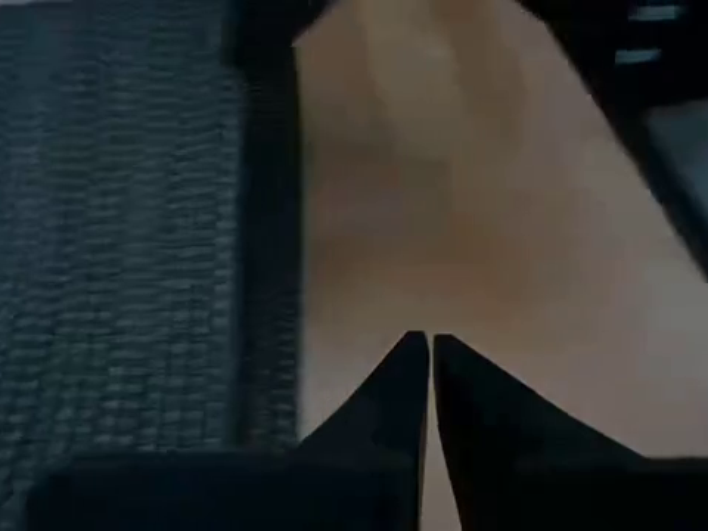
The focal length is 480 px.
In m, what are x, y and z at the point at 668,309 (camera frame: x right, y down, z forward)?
(0.125, 0.017, 0.181)

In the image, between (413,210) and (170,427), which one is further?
(413,210)

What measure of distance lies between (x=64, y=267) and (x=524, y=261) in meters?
0.182

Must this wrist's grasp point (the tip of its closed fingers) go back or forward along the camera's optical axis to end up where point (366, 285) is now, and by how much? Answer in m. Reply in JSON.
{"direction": "forward", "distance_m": 0.082}

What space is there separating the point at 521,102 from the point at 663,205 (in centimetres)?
9.3

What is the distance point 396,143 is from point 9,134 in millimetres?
174

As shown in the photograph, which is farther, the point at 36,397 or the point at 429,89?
the point at 429,89

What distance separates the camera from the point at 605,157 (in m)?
0.231

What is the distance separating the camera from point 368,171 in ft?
0.746

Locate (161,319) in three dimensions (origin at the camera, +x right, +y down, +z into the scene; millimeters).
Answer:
(-69, 20, 177)

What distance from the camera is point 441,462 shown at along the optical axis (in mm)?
151

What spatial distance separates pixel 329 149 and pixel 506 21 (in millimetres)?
167

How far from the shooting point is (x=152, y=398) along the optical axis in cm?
16.1

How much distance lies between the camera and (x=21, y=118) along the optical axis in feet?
0.733

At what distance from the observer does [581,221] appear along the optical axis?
20.7 cm

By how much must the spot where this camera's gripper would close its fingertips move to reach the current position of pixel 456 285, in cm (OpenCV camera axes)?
(2.4, -1.2, 8.1)

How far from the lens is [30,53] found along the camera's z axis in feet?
0.788

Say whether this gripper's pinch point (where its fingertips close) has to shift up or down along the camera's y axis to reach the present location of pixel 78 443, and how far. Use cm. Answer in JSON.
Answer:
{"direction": "down", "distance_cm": 3.6}

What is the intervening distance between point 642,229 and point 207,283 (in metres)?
0.186

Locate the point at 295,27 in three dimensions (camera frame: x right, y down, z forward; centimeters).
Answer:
(-1.9, -7.9, 16.0)

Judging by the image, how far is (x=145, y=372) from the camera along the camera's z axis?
16.7 centimetres

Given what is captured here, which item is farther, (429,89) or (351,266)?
(429,89)

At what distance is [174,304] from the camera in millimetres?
180

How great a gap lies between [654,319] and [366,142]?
151mm

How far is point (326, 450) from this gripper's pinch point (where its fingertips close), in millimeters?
55
